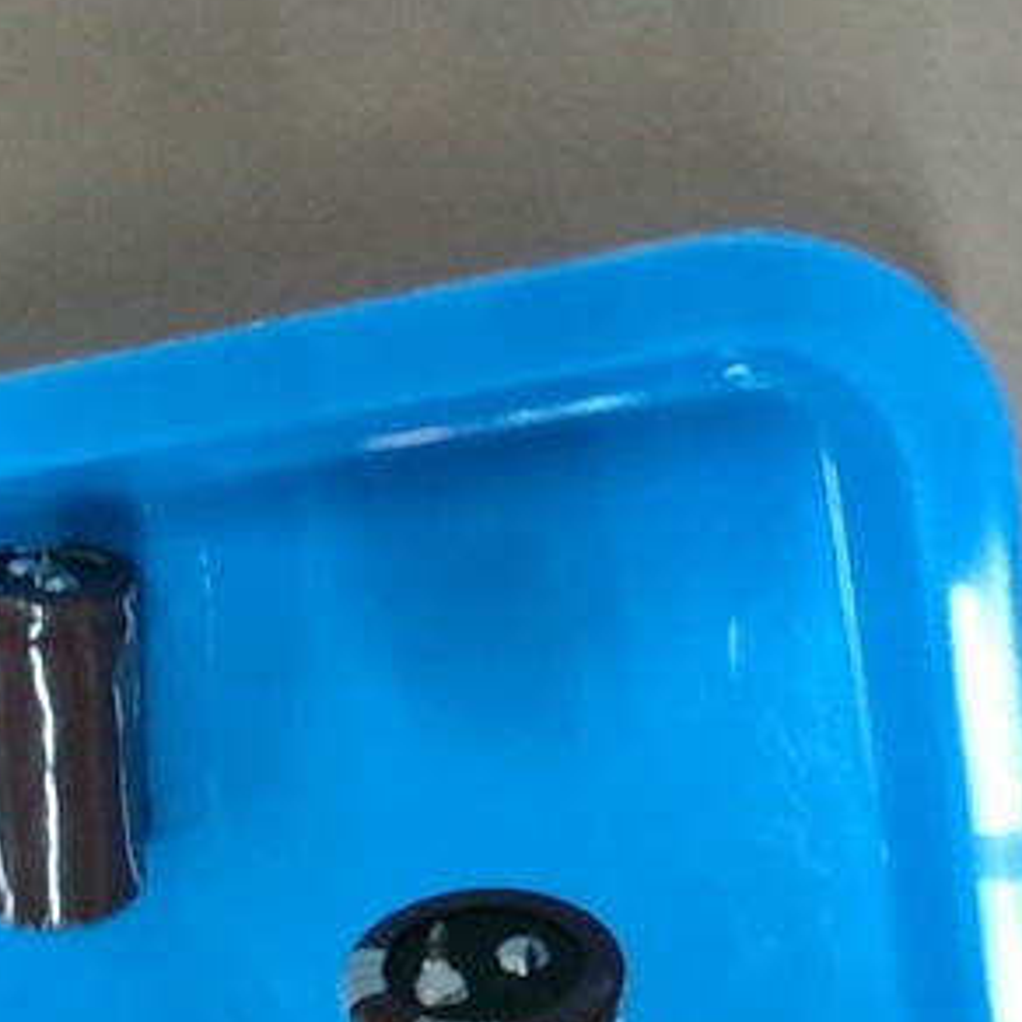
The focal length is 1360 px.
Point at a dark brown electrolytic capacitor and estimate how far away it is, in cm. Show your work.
Location: (47, 740)
Edges: (42, 548), (52, 929)
Apparent span = √((52 − 42)² + (929 − 548)²) = 381 px
True span ≈ 6.4 cm
Distance from the camera = focal length × true span / apparent span = 1360 × 6.4 / 381 = 22.8 cm
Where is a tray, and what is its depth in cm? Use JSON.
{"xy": [985, 747], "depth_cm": 19.4}
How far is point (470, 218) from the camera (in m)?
0.207
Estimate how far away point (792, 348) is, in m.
0.175
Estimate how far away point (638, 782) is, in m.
0.235
